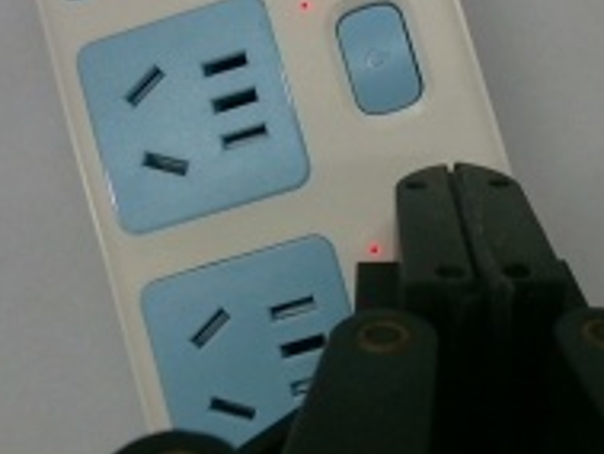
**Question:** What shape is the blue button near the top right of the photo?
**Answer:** It is a rectangle with rounded corners.

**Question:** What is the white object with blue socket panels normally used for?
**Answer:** Powering several electrical devices

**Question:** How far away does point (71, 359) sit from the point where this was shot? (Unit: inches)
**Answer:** around 6.2 inches

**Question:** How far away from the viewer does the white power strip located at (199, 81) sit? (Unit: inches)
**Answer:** around 4.7 inches

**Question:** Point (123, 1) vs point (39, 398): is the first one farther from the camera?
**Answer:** no

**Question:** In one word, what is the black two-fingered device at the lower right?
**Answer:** Gripper

